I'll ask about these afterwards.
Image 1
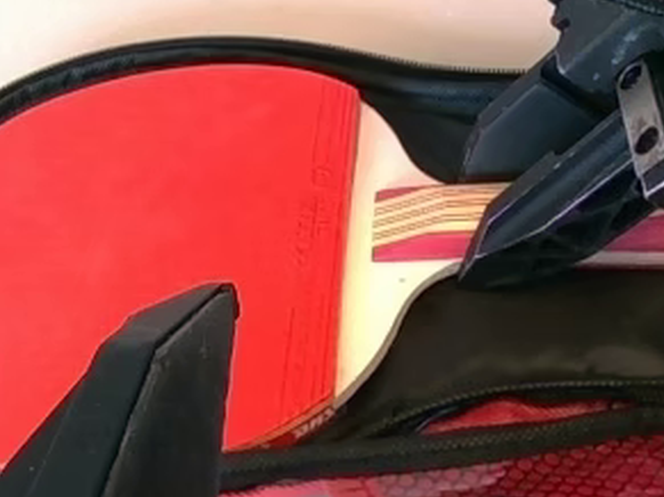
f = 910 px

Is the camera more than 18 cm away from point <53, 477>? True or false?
false
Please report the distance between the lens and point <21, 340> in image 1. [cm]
27.0 cm
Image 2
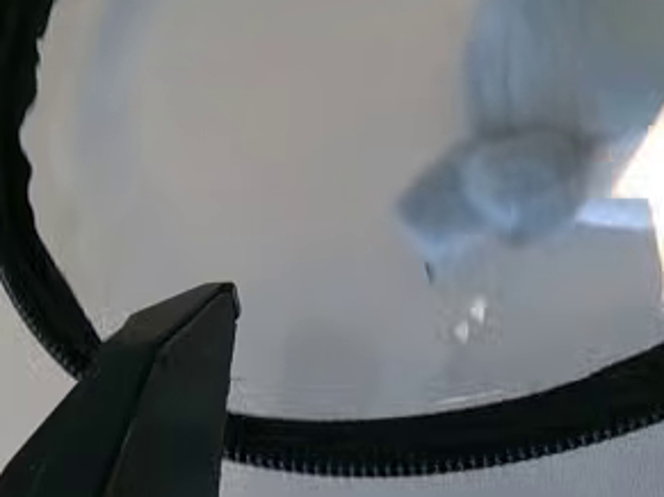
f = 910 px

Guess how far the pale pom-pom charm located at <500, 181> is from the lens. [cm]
19.4 cm
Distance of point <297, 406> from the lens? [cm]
19.8 cm
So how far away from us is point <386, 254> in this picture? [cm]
20.1 cm
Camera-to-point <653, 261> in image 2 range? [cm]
18.2 cm
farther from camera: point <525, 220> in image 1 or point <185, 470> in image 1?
point <525, 220> in image 1
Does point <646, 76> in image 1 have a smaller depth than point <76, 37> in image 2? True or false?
true
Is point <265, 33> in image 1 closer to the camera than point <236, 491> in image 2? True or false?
false
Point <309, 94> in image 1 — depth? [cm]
30.5 cm
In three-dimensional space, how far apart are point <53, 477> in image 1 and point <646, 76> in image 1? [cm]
16.3 cm
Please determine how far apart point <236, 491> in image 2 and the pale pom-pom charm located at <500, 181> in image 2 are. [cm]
8.8 cm
